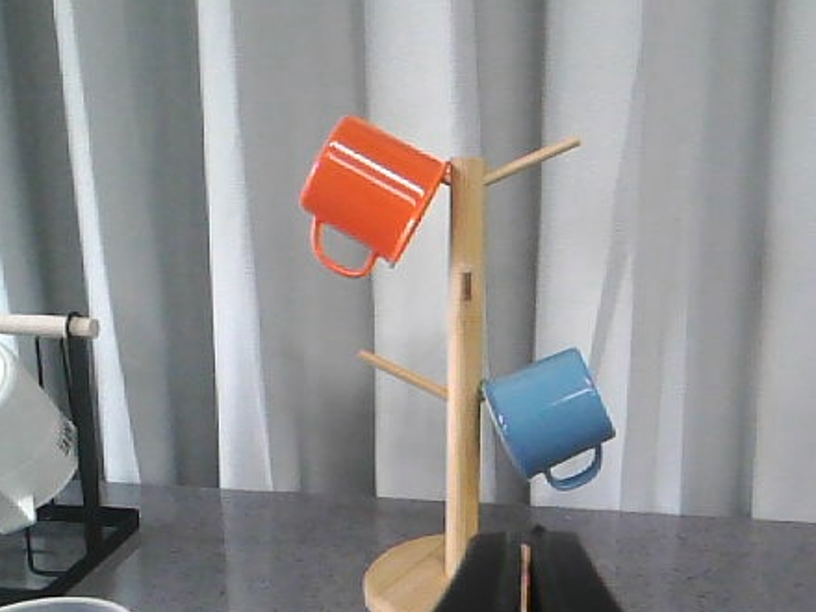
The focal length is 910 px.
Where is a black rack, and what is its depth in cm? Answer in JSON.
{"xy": [78, 533], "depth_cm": 68.6}
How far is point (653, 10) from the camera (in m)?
0.639
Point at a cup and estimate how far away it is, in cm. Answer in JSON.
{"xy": [371, 184], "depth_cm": 52.1}
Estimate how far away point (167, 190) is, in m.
0.750
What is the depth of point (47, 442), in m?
0.586
